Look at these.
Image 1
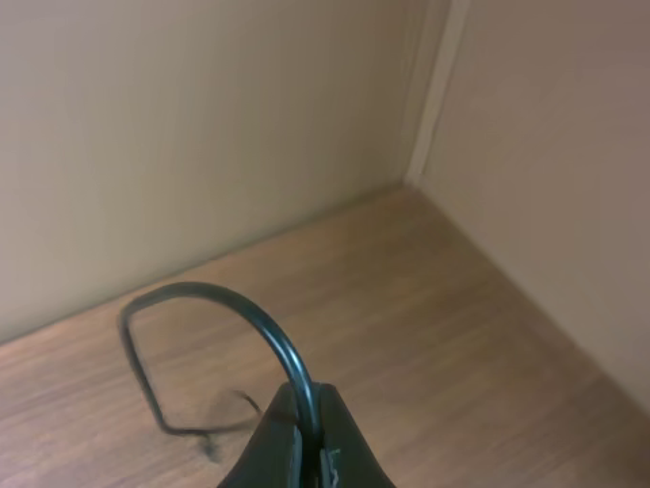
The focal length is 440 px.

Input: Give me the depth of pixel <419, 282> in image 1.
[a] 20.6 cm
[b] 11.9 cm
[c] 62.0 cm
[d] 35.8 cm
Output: [c] 62.0 cm
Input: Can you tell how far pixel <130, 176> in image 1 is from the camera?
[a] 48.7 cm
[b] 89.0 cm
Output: [a] 48.7 cm
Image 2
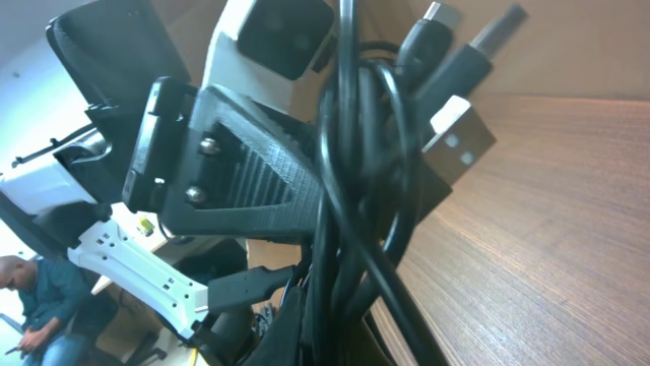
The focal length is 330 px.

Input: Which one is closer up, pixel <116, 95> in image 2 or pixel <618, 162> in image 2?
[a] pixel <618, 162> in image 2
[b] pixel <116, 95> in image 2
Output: [b] pixel <116, 95> in image 2
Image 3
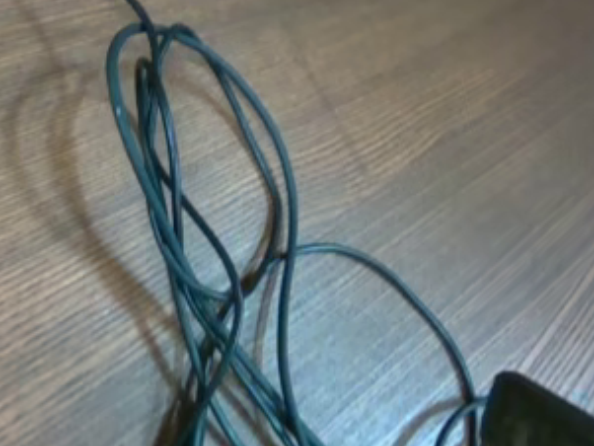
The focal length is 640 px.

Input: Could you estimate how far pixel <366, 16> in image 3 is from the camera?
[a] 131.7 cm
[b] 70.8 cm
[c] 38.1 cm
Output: [c] 38.1 cm
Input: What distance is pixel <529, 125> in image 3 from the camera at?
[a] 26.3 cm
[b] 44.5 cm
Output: [b] 44.5 cm
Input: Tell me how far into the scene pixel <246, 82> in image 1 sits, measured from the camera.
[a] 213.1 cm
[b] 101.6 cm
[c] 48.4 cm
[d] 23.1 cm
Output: [c] 48.4 cm
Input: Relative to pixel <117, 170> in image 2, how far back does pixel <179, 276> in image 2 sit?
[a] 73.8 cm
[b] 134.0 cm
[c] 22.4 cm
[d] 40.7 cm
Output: [c] 22.4 cm
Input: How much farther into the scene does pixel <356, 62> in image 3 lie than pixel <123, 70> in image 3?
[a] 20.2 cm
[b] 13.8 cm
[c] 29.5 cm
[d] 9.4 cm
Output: [d] 9.4 cm
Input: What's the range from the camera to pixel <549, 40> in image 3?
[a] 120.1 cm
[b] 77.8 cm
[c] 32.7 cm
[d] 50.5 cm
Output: [d] 50.5 cm
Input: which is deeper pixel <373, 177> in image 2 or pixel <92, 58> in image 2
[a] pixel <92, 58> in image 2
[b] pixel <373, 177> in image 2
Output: [a] pixel <92, 58> in image 2
